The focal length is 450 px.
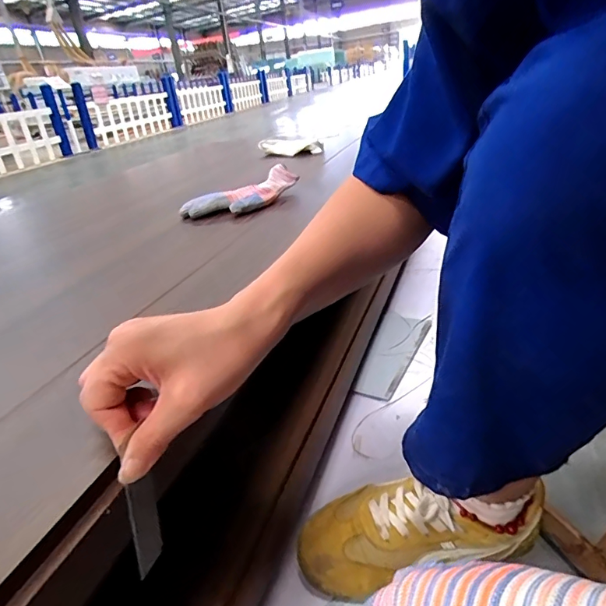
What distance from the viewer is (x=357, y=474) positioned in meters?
0.545

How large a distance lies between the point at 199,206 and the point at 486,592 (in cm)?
66.5

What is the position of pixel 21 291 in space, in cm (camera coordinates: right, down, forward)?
(-33.5, -1.4, 53.3)

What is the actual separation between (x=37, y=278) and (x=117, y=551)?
0.432 meters

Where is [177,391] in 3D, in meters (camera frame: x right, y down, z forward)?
(-0.069, 0.048, 0.248)

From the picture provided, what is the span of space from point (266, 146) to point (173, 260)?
737 millimetres

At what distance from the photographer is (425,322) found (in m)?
0.829

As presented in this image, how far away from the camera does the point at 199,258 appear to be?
1.820 ft

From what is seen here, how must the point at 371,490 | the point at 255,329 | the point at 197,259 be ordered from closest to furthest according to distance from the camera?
the point at 255,329 → the point at 371,490 → the point at 197,259

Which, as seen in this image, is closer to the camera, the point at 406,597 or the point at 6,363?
the point at 406,597

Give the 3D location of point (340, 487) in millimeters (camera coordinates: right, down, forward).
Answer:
(44, 214, 530)

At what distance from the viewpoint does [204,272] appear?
50.9 centimetres

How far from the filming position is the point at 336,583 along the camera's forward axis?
0.405 meters

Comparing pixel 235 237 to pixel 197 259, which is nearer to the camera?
pixel 197 259

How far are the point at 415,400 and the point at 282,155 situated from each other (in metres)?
0.777

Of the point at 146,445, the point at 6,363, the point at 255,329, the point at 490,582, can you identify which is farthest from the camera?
the point at 6,363

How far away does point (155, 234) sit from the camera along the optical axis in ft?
2.238

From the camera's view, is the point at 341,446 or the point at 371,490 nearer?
the point at 371,490

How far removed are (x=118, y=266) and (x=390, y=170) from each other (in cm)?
38.2

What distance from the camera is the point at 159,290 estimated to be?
0.478 metres

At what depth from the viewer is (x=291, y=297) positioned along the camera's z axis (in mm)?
297

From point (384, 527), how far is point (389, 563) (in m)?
0.029

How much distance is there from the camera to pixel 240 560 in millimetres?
391
